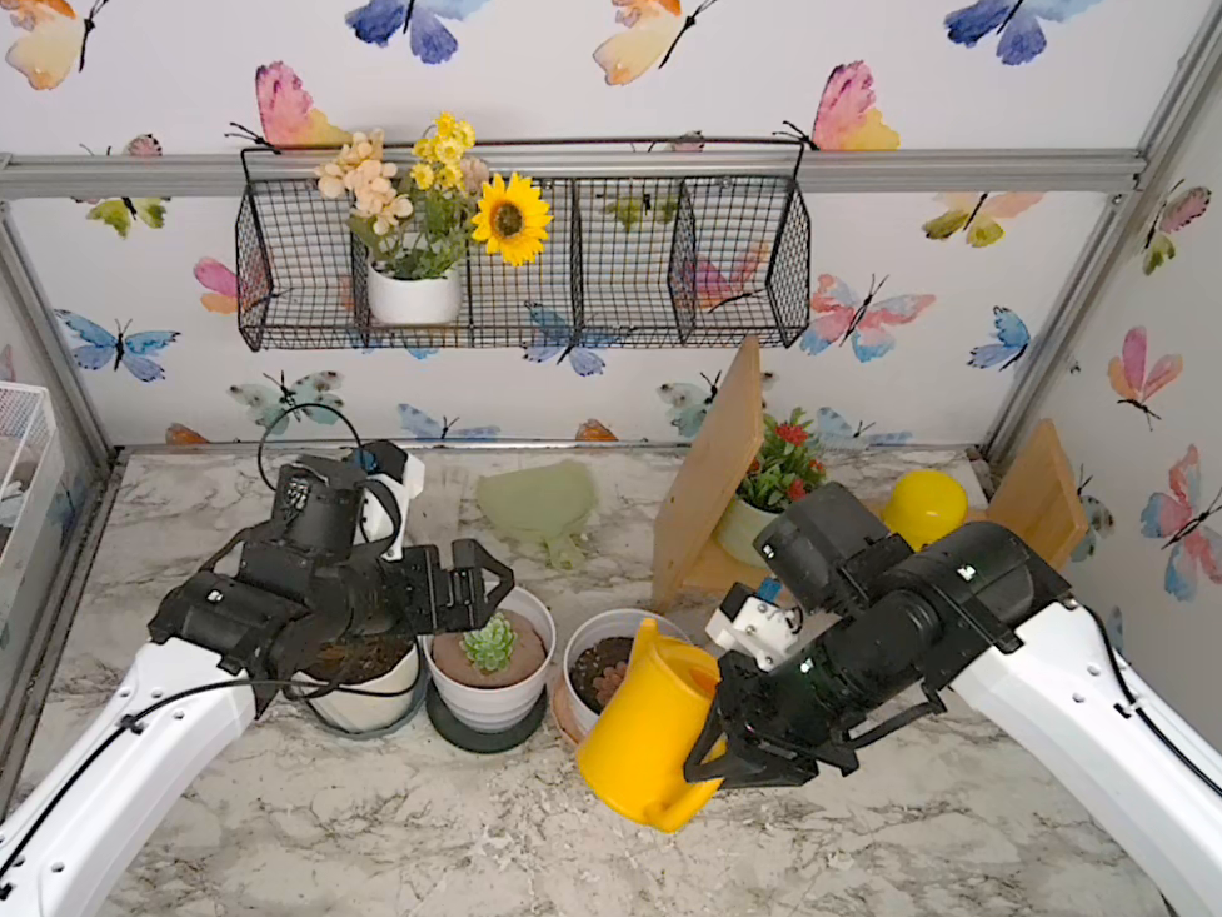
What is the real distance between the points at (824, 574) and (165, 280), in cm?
82.1
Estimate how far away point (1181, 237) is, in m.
0.94
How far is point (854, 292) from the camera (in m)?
1.10
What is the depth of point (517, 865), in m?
0.89
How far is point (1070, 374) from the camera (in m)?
1.12
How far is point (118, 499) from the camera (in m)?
1.19
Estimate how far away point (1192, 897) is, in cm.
43.4
